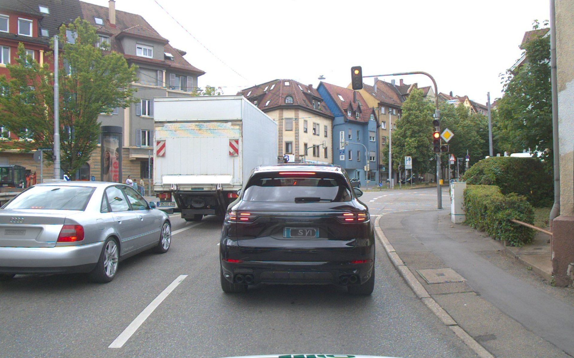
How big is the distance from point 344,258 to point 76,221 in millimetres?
3410

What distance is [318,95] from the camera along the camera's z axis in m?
79.2

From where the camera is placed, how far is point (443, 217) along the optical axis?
14.7m

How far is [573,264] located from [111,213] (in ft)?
20.9

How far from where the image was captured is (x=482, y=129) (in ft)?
260

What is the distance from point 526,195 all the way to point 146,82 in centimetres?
5048

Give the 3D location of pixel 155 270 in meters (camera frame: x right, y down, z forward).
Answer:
(-2.15, 1.42, 7.66)

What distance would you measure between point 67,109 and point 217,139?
20.7 m

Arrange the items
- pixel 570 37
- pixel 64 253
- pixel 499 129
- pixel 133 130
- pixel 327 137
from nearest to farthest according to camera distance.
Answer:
pixel 64 253 < pixel 570 37 < pixel 499 129 < pixel 133 130 < pixel 327 137

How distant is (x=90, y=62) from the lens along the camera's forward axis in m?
27.1

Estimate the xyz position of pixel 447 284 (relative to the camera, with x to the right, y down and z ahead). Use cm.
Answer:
(212, 141, 656)

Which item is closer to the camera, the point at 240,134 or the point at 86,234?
the point at 86,234

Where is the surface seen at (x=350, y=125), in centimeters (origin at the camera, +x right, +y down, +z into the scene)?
(960, -798, 7922)

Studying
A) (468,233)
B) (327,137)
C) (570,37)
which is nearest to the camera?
(570,37)

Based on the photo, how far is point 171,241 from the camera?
31.9 ft

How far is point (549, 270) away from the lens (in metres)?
6.52

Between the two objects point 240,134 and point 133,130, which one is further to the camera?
point 133,130

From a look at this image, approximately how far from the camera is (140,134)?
173 feet

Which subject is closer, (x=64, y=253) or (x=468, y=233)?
(x=64, y=253)

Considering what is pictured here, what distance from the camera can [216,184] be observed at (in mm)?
13113

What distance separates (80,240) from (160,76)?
169 feet

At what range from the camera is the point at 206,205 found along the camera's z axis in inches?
527

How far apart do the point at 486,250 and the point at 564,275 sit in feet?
7.90
